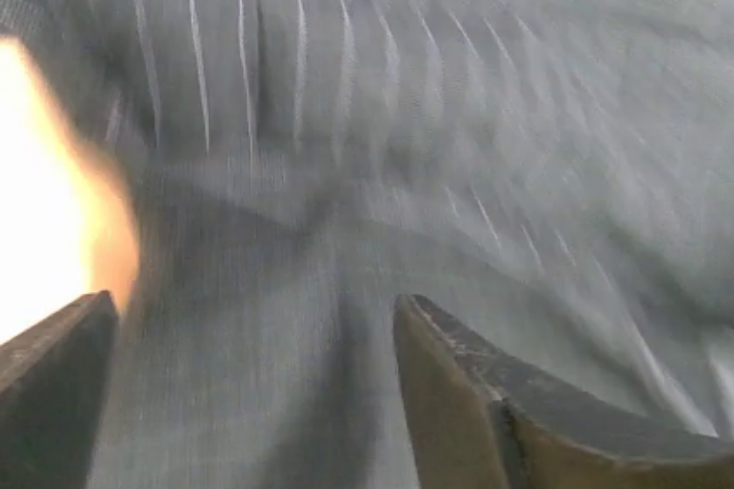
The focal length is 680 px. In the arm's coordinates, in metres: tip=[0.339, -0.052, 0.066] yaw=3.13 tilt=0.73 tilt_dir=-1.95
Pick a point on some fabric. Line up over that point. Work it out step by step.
Fabric: pixel (489, 60)
Going straight down, the gripper lands at: (202, 250)
Offset right in the image ≈ 0.096 m
Offset up in the image ≈ 0.055 m
Image right, in the arm's axes = (cos(yaw), sin(yaw)) = (cos(3.13), sin(3.13)) = (-1.000, 0.012)
Image up, in the arm's axes = (-sin(yaw), cos(yaw)) = (-0.012, -1.000)
Move = offset right × image right + offset up × image up = 0.096 × (-1.000, 0.012) + 0.055 × (-0.012, -1.000) = (-0.097, -0.054) m
New position = tip + move = (0.339, -0.052) + (-0.097, -0.054) = (0.242, -0.106) m
Length of the move = √((-0.097)² + (-0.054)²) = 0.111 m
Lined up before the move (within 0.02 m)? 0.111 ≥ 0.02, so no
